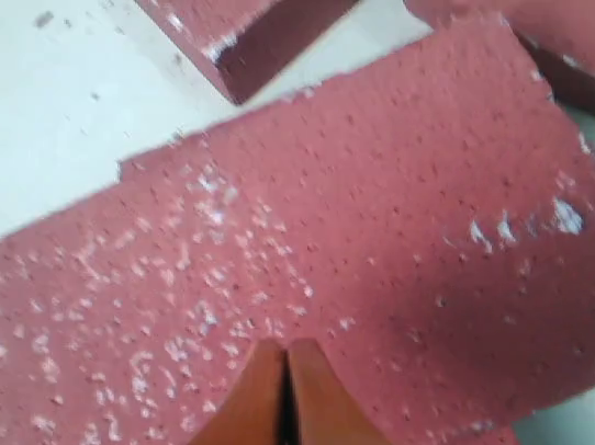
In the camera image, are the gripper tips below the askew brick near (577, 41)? Yes
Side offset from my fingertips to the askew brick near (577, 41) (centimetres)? Right: 12.2 centimetres
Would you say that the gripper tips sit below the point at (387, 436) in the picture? No
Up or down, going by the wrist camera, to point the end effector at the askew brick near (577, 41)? Up
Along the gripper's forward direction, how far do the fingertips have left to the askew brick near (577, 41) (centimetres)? About 14.0 centimetres
